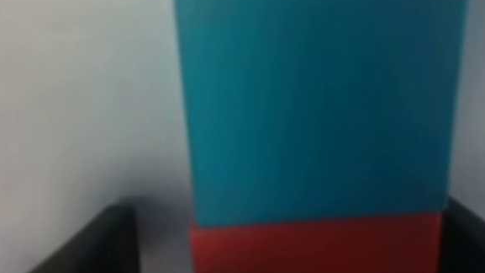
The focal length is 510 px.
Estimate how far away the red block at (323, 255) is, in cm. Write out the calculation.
Real size ≈ 4.4 cm
Opposite edges: (192, 255), (437, 255)
Apparent size = 437 - 192 = 245 px
Depth = focal length · real size / apparent size = 510 · 4.4 / 245 = 9.2 cm
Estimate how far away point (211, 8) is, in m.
0.076
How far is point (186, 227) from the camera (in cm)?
13.4
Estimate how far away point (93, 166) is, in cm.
12.6
